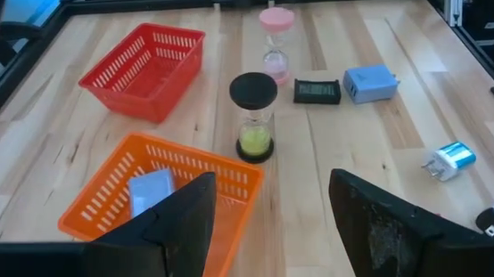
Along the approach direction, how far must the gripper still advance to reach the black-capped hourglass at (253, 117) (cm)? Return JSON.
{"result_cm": 19.0}
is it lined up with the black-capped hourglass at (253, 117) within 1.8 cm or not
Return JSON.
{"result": false}
